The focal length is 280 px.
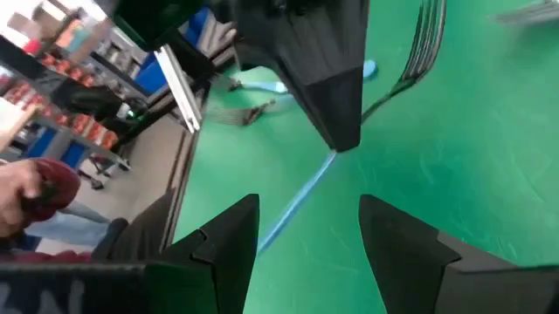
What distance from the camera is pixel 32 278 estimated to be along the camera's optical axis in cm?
3.5

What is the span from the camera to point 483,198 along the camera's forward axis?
146 mm

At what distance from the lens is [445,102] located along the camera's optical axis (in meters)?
0.188

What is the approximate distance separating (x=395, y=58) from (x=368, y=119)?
0.063m

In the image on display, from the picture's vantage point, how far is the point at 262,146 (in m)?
0.295

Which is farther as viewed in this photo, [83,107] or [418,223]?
[83,107]

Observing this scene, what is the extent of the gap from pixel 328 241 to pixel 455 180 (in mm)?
85

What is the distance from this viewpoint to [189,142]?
41.0 centimetres

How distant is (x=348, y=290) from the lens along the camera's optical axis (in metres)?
0.163

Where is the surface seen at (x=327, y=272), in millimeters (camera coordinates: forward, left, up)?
(177, -26, -71)

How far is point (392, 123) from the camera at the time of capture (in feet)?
0.677

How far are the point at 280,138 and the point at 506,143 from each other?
7.09 inches

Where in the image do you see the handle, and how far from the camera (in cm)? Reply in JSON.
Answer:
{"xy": [300, 198], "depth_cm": 22.4}

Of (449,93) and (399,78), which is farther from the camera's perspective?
(399,78)

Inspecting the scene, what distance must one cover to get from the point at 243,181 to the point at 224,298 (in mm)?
218

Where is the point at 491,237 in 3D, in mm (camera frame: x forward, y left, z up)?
(135, -98, -38)

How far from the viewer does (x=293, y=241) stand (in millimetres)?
207

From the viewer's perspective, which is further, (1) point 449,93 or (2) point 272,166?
(2) point 272,166
